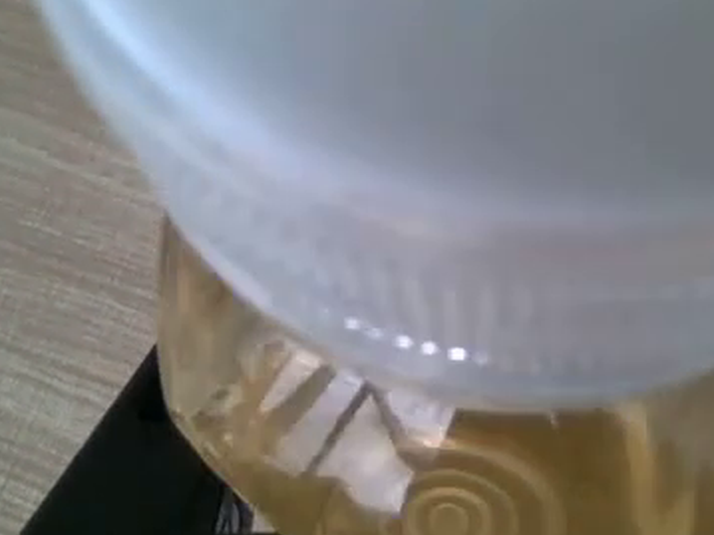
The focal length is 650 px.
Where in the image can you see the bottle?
[484, 436]

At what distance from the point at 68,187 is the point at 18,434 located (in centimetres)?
8.3

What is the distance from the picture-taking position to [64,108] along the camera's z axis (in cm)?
24.7

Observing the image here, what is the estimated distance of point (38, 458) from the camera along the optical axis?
20.9cm

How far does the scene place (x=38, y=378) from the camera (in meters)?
0.216

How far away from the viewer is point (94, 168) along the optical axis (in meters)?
0.237

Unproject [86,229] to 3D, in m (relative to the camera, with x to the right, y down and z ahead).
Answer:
(-0.090, -0.013, 0.230)

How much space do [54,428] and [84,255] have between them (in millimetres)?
56

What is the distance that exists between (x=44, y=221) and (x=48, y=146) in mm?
29

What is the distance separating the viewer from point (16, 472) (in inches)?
8.21

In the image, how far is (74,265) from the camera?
22.7cm

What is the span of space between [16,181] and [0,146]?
0.017 meters

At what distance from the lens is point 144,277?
221 millimetres

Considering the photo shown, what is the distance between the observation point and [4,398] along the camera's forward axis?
0.709ft

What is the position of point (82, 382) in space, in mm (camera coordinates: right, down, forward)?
(-85, 36, 214)
